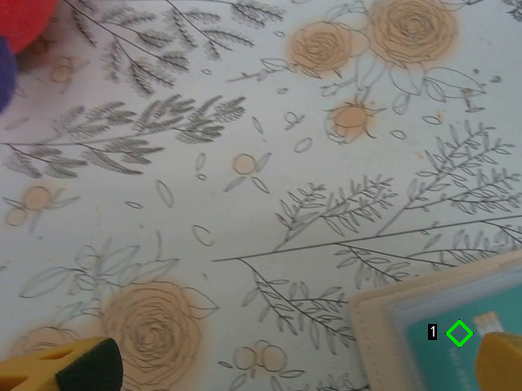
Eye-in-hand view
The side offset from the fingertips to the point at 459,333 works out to 59 millimetres right.
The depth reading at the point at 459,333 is 131 millimetres.
